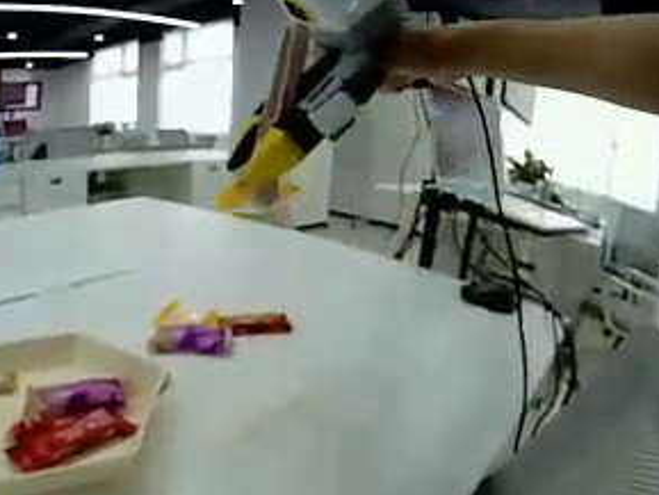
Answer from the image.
Operator: What's nearer the camera in this picture, the spot at (507, 108) or the spot at (213, 76)?
[A] the spot at (213, 76) [B] the spot at (507, 108)
Robot: [B]
Operator: Is it the spot at (356, 147) or the spot at (286, 443) that's closer to the camera?
[A] the spot at (286, 443) [B] the spot at (356, 147)
Robot: [A]
Operator: The spot at (204, 160) or the spot at (110, 21), farther from camera?
[A] the spot at (110, 21) [B] the spot at (204, 160)
Robot: [A]
Operator: The spot at (546, 354) — depth?
[A] 2.2 m [B] 0.6 m [C] 1.1 m [D] 4.3 m
Robot: [B]
